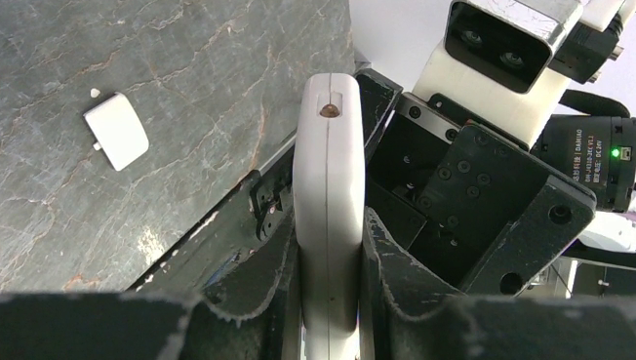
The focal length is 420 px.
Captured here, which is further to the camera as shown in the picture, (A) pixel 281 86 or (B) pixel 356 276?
(A) pixel 281 86

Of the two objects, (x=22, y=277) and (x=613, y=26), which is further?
(x=22, y=277)

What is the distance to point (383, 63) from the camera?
29.57 inches

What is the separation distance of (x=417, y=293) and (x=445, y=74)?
0.14m

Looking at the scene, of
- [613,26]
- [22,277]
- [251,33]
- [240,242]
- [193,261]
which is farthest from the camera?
[240,242]

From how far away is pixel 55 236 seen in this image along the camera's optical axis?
0.929ft

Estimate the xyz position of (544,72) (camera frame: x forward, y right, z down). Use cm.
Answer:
(17.1, 9.6, -4.5)

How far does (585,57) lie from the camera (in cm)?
14.4

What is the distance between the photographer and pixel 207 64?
0.39 metres

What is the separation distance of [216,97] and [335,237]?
33.2cm

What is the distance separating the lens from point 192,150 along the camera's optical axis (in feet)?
1.27

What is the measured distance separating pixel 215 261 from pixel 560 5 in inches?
15.00

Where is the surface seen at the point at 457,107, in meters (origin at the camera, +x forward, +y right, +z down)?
(0.189, 0.064, -0.033)

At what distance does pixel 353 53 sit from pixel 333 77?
601 millimetres

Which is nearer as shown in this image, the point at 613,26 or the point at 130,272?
the point at 613,26

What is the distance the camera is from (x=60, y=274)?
0.29 meters

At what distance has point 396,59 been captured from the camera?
2.405ft

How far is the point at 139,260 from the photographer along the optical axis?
350 millimetres

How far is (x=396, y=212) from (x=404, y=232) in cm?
1.0

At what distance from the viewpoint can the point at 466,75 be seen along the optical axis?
18.5cm

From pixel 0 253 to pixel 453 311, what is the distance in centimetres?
29.7

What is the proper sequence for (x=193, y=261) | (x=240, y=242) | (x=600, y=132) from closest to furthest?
(x=600, y=132) < (x=193, y=261) < (x=240, y=242)

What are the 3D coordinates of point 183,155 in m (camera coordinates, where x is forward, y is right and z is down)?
(0.377, -0.118, -0.022)
